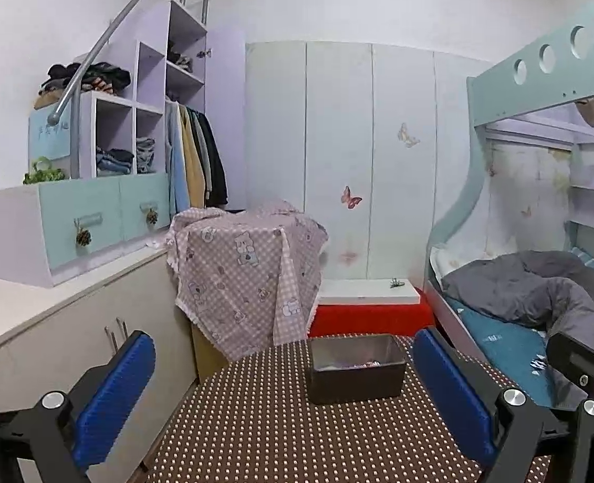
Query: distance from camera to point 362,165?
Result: 181.7 centimetres
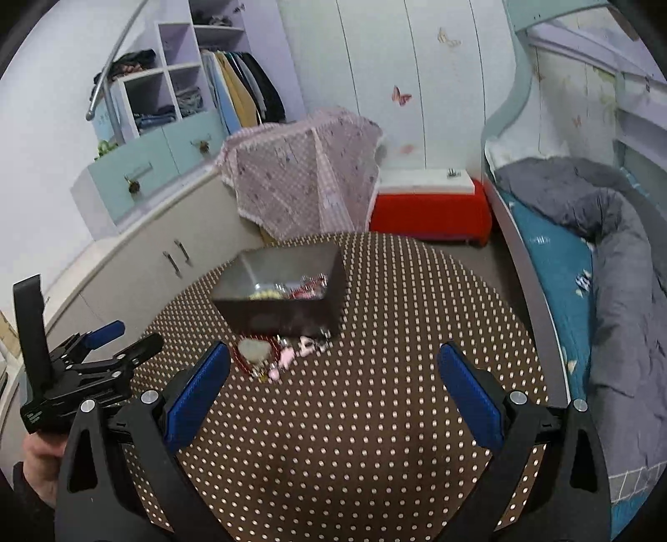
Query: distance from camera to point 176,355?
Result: 29.8 centimetres
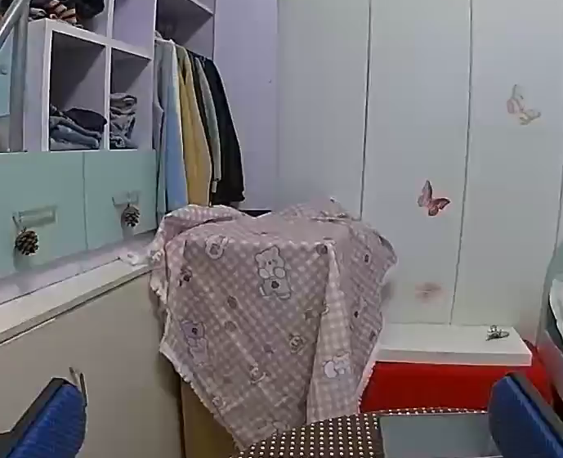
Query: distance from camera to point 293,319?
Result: 124.8 centimetres
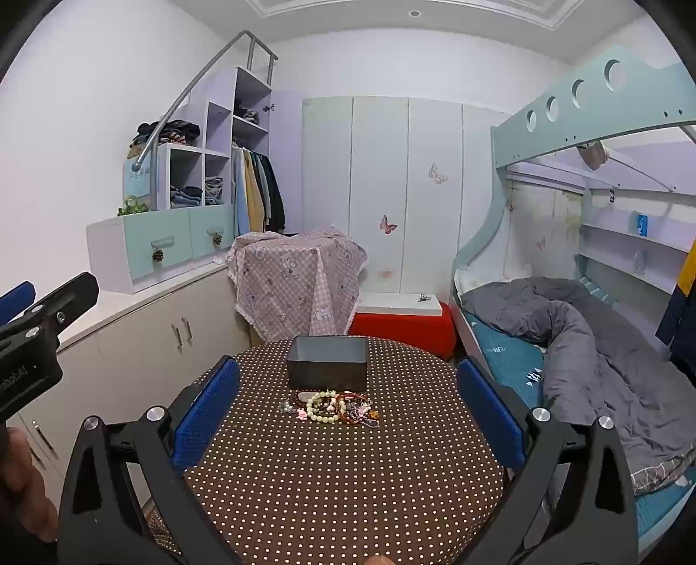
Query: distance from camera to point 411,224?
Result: 179.5 centimetres
